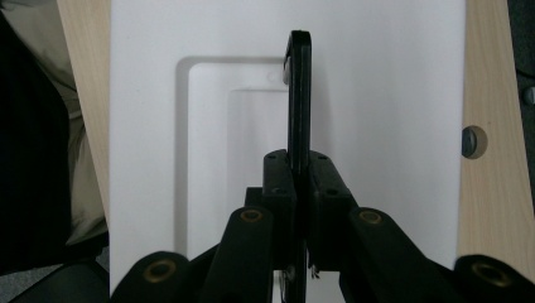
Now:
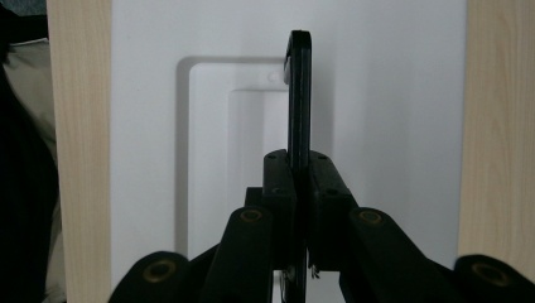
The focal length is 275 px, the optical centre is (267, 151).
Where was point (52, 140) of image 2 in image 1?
[55, 77]
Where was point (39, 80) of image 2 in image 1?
[37, 17]
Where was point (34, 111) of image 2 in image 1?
[36, 48]
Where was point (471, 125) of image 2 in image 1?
out of view
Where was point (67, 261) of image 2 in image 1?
[93, 157]
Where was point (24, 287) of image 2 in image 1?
[50, 214]
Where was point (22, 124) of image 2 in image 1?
[26, 58]
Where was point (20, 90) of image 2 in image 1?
[20, 28]
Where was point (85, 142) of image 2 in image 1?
[94, 46]
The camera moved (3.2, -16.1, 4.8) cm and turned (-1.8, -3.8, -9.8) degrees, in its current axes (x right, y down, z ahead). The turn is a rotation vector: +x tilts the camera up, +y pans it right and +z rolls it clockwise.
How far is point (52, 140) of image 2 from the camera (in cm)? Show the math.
Match in image 1: (55, 77)
Lens distortion: small
Without the rotation = (55, 77) rotated by (1.8, 3.8, 9.8) degrees = (96, 39)
Shift in y = 39 - 140 = -101 px
Pixels from centre = 39 - 151 = -112 px
Depth = (focal length * move down - pixels from centre * move ahead) / shift = (275 * (-16.1) - (-112) * 4.8) / (-101) = (-4427.5 - (-537.6)) / (-101) = -3889.9 / (-101) = 38.5 cm
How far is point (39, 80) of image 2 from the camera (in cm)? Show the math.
Match in image 1: (37, 17)
Lens distortion: small
Without the rotation = (37, 17) rotated by (1.8, 3.8, 9.8) degrees = (88, -22)
Shift in y = -22 - 80 = -102 px
Pixels from centre = -22 - 151 = -173 px
Depth = (focal length * move down - pixels from centre * move ahead) / shift = (275 * (-16.1) - (-173) * 4.8) / (-102) = (-4427.5 - (-830.4)) / (-102) = -3597.1 / (-102) = 35.3 cm
